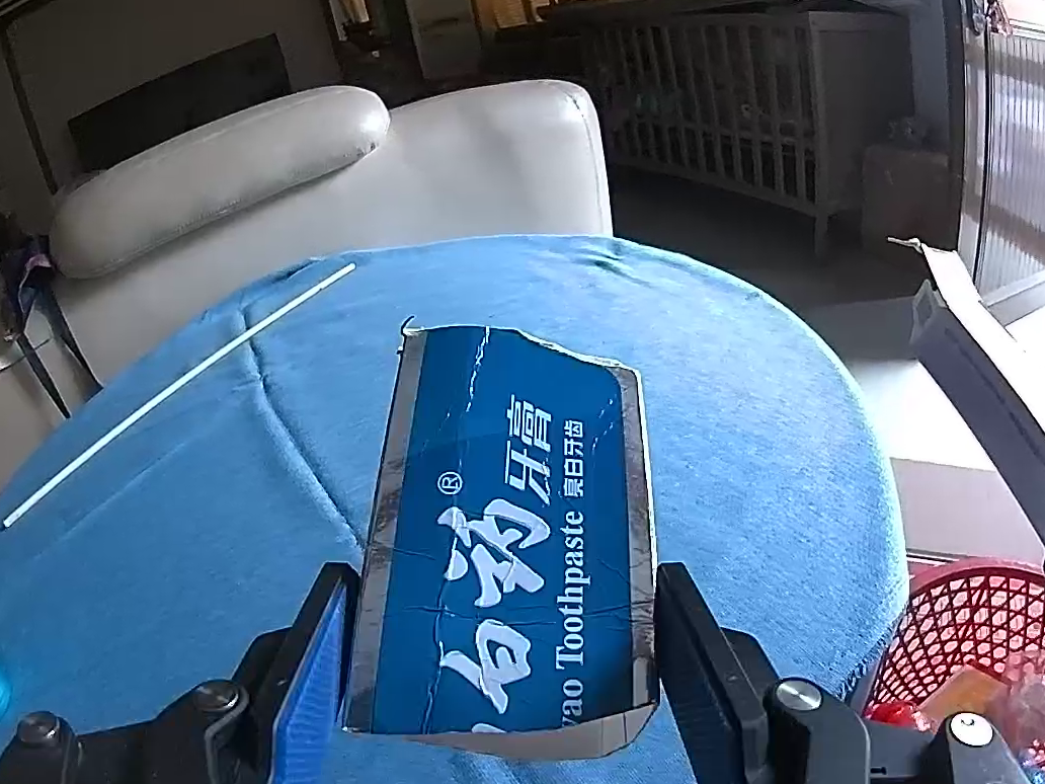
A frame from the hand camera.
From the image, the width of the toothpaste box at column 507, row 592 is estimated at 2.1 inches.
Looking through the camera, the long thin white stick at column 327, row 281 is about 31.2 inches away.
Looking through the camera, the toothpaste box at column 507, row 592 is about 4.2 inches away.
